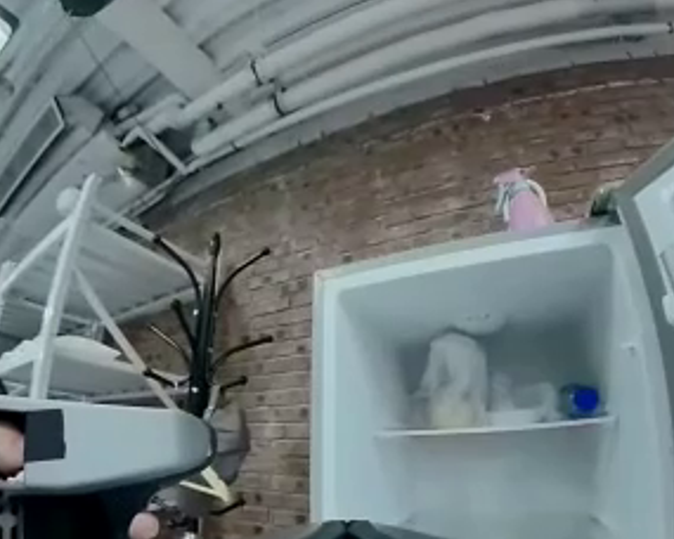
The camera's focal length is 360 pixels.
What depth does the camera see the spot at pixel (x=57, y=95) at? A rough figure will do.
Answer:
About 157 cm
Is the shelf near (x=504, y=426) out past 40 cm from the camera? Write 1 for yes and 0 for no.
Answer:
1
What's the camera's distance to the spot at pixel (x=112, y=367)? A rough figure will do.
Answer:
About 111 cm
What is the distance between the camera and the spot at pixel (x=43, y=209)? A rough figure will do.
Answer:
About 206 cm
